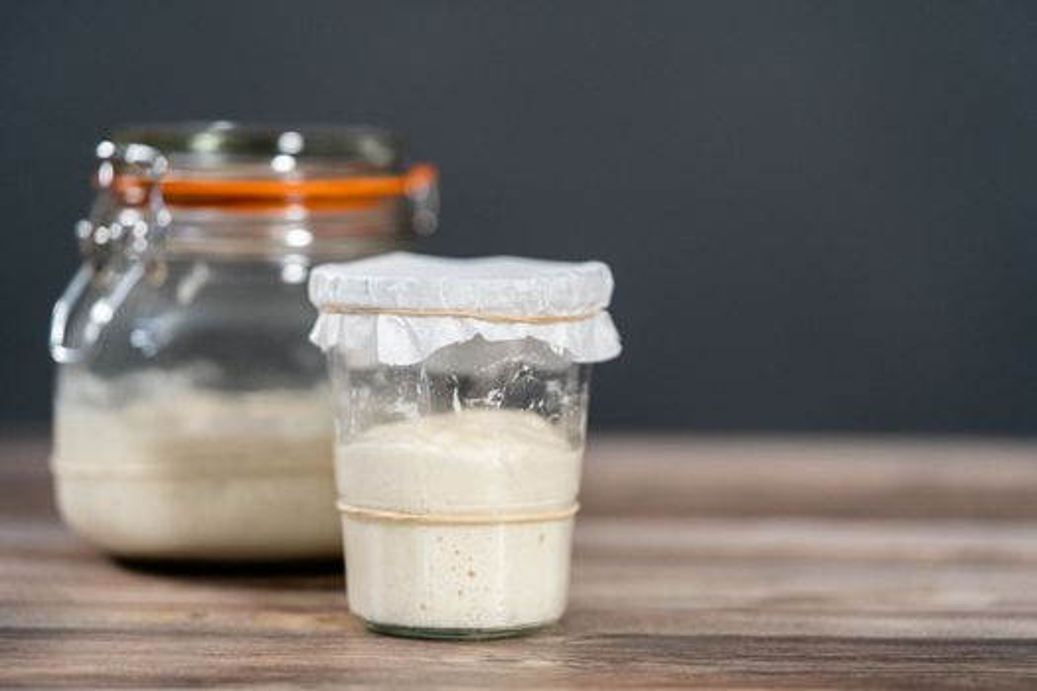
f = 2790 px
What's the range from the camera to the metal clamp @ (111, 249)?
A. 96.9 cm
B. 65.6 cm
A. 96.9 cm
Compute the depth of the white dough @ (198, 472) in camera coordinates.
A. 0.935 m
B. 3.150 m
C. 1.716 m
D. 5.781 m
A. 0.935 m
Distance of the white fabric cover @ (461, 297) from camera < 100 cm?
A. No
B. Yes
B. Yes
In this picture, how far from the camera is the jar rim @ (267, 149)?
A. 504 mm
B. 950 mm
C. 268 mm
B. 950 mm
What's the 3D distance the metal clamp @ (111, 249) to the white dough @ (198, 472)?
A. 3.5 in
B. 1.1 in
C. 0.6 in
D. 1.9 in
A. 3.5 in
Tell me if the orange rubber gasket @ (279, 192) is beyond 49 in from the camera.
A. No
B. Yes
A. No
